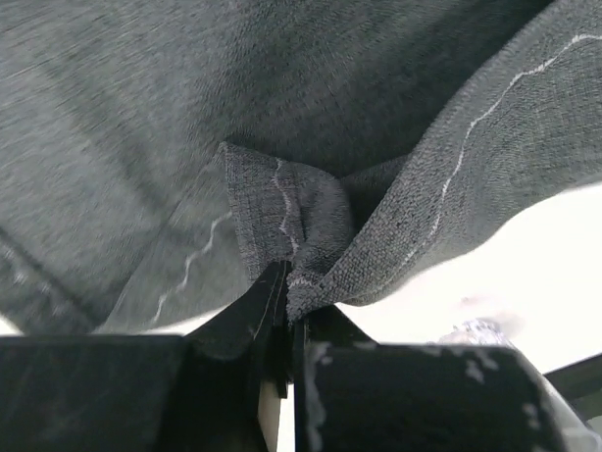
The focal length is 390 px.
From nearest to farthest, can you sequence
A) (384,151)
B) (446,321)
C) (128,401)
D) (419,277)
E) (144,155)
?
(128,401)
(144,155)
(384,151)
(419,277)
(446,321)

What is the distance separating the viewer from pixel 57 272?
191 millimetres

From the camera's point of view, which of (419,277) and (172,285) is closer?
(172,285)

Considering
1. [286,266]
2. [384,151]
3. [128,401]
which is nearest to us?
[128,401]

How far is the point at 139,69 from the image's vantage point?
0.148 metres

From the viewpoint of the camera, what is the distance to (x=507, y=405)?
30 mm

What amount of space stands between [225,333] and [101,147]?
0.119 m

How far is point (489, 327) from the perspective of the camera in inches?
11.02

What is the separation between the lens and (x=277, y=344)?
3.50 inches

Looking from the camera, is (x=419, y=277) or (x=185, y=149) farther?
(x=419, y=277)

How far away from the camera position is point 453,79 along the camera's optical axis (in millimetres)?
172

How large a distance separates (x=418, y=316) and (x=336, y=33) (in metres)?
0.189

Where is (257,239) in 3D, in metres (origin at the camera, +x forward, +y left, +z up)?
(0.156, 0.018, -0.006)

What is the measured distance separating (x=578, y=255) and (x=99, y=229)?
297 mm

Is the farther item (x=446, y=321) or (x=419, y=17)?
(x=446, y=321)

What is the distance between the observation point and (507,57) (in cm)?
12.1

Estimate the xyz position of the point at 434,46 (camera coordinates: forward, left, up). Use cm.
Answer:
(16.3, -5.7, 7.7)

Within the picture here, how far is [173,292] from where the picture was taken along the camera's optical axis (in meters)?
0.192

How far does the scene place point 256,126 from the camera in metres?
0.169

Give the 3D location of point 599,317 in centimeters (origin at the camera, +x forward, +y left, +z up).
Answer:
(30.7, -24.4, -7.5)

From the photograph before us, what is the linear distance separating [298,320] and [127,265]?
13.9 centimetres

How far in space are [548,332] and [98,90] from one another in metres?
0.349
